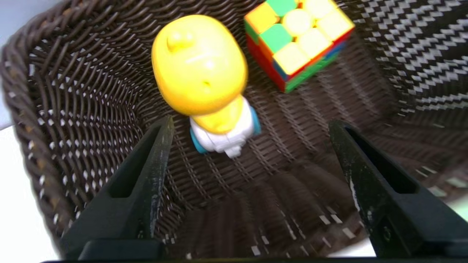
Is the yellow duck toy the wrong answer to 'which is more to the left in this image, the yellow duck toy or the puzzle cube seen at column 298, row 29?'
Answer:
no
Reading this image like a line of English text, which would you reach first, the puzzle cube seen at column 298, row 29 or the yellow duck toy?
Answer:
the yellow duck toy
